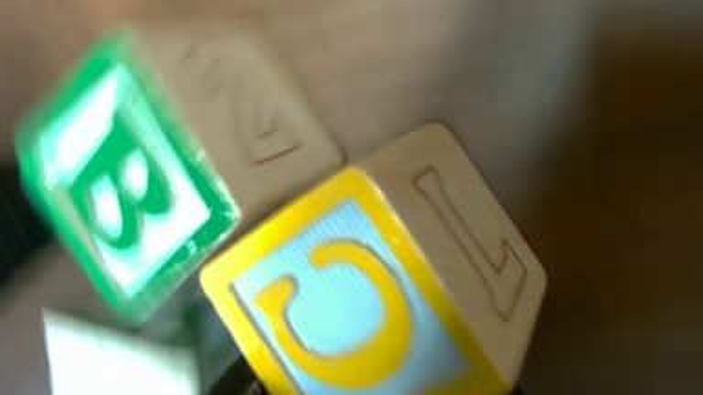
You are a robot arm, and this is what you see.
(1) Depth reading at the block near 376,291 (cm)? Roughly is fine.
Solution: In camera coordinates, the block near 376,291 has a depth of 7 centimetres.
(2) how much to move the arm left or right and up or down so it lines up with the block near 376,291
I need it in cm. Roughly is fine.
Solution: To aim the arm at the block near 376,291, jog it 0 centimetres to the right and 3 centimetres up.
